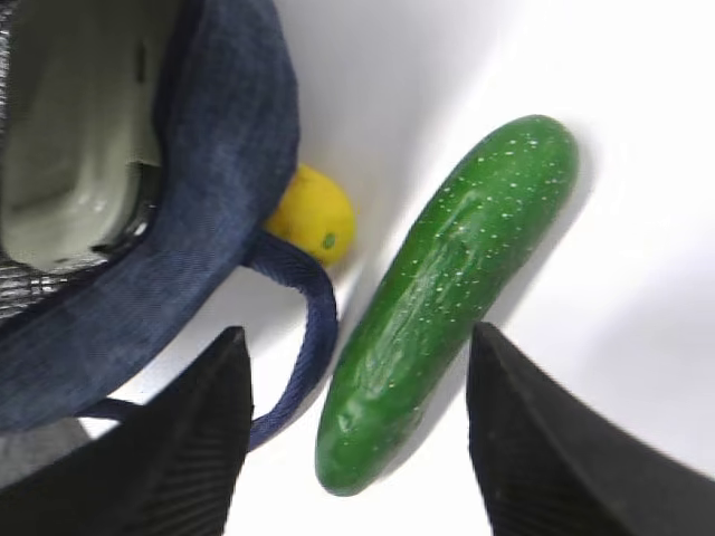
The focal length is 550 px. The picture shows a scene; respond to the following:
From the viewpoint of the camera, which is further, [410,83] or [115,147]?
[410,83]

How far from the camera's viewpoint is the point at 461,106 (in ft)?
0.791

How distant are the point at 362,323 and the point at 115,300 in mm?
92

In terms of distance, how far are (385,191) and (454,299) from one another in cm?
7.4

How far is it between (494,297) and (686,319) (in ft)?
0.226

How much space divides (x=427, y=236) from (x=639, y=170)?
0.084 m

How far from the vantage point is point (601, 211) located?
0.701 feet

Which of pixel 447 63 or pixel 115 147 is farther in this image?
pixel 447 63

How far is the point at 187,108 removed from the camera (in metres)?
0.163

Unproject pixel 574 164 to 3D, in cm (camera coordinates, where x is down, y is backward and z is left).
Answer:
(-3.0, -19.6, -7.7)

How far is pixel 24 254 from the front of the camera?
0.169 meters

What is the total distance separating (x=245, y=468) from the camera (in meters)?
0.293

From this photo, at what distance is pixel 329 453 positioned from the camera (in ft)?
0.745

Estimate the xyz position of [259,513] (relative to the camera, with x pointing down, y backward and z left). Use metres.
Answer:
(0.138, -0.288, 0.052)

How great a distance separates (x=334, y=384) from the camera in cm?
22.7

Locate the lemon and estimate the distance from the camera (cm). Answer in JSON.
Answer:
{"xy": [314, 214], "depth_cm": 22.3}

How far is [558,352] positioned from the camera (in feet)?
0.722
